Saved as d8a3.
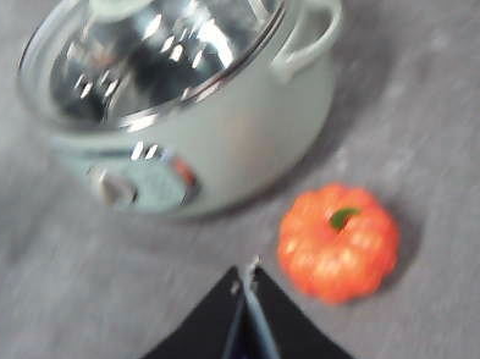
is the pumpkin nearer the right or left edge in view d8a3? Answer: Right.
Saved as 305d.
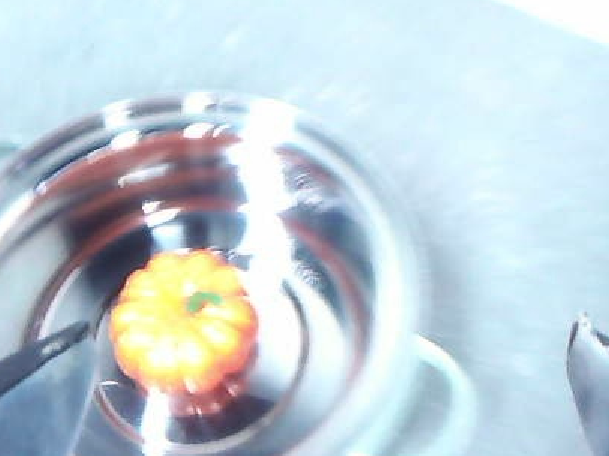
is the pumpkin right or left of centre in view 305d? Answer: Left.
